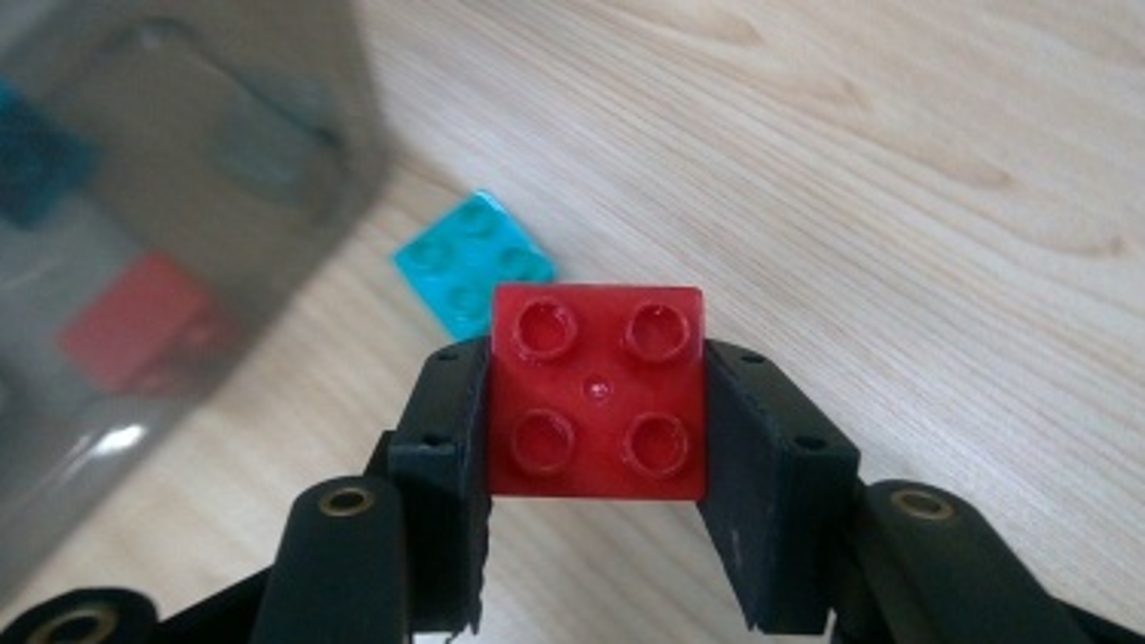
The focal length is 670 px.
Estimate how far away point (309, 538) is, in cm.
6.4
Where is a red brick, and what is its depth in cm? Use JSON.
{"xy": [593, 392], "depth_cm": 9.8}
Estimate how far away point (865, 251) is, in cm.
18.6
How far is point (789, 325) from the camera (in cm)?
18.2
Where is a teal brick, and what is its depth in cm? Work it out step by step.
Position in the image: (477, 264)
Edges: (422, 304), (525, 227)
Size in the image = √((525 − 422)² + (304 − 227)²) = 129 px
True size ≈ 3.3 cm
Depth = focal length × true size ÷ size in the image = 670 × 3.3 ÷ 129 = 17.1 cm
